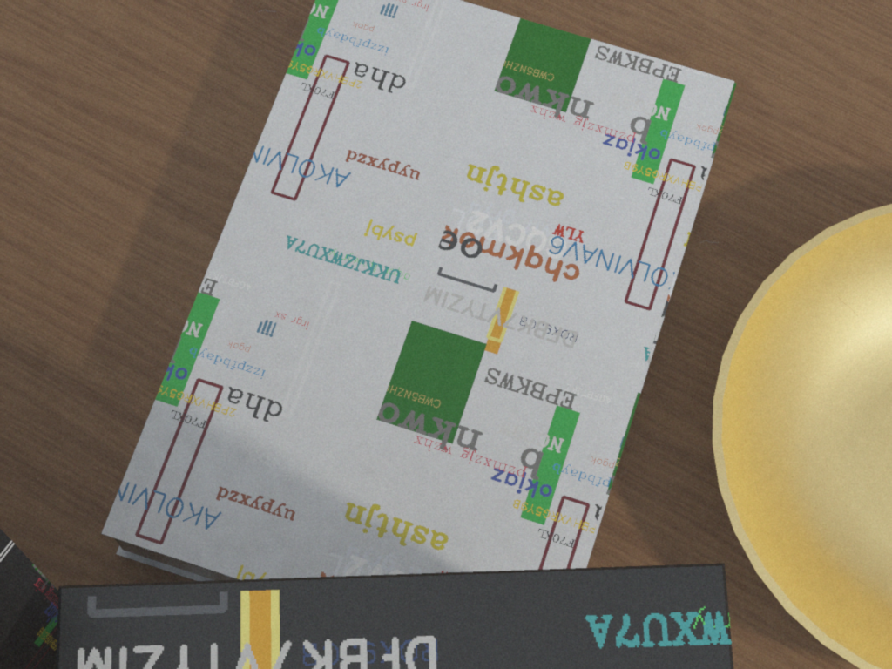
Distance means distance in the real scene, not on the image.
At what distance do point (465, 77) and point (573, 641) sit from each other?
0.287m

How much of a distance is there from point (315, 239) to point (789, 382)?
169 millimetres

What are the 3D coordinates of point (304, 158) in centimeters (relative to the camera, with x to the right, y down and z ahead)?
(-4.9, -6.1, 64.5)

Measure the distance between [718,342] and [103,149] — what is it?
233mm

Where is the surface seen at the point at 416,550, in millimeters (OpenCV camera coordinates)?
(-9, 70, 600)

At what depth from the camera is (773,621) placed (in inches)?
24.55

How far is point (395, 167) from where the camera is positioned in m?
0.644

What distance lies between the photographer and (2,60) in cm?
69.2

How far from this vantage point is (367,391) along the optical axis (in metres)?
0.617

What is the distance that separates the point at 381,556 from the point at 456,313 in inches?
3.41

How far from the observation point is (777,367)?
63.6 centimetres

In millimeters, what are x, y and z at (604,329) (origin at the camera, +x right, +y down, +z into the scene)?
(53, -2, 625)

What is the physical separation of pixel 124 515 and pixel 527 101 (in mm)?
199

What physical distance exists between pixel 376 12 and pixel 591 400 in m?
0.162

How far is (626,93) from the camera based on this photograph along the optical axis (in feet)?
2.147

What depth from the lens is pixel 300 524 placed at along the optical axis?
60.2 centimetres

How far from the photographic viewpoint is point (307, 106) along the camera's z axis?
2.139ft

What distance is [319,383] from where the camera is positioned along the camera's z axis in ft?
2.028
